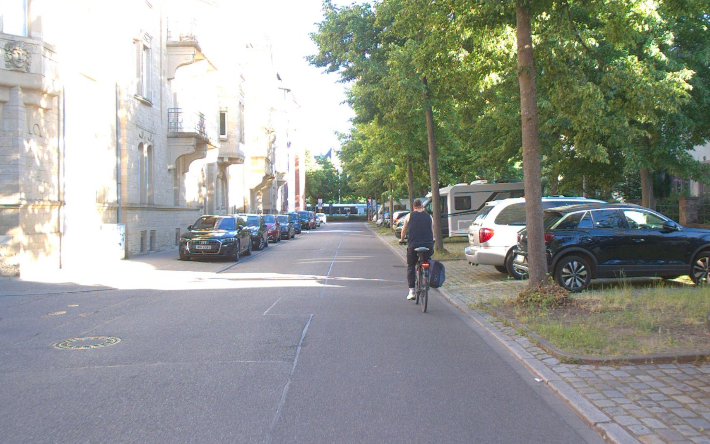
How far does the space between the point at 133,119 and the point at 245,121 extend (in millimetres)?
16728

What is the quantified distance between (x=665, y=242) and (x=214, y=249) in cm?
1399

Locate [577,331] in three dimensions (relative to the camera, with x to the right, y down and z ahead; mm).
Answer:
(2593, 1219, 7776)

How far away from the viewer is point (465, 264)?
61.2 ft

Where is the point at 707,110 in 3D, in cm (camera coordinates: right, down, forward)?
(978, -295, 1836)

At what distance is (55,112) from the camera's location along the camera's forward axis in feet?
57.3

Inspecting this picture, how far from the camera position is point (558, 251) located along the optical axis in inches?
481

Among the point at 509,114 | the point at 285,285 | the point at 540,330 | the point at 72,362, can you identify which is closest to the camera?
the point at 72,362

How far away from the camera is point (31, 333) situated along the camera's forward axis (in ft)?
29.8

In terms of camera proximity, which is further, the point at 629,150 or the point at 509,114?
the point at 509,114

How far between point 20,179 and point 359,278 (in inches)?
323

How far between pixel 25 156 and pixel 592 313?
1325 centimetres

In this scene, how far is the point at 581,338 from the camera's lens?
734cm

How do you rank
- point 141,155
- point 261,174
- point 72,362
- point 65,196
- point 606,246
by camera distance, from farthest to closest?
point 261,174
point 141,155
point 65,196
point 606,246
point 72,362

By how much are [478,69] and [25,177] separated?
10810 millimetres

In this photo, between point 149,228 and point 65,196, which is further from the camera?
point 149,228

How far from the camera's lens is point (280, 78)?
67.7 m

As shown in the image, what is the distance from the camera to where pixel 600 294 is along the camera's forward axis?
10603mm

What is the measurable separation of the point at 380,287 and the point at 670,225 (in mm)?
5647

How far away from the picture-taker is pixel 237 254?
22.1m

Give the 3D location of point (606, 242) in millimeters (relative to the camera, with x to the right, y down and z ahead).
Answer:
(4631, 349, 12256)

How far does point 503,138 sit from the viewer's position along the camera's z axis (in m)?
26.5

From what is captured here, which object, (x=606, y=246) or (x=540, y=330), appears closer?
(x=540, y=330)
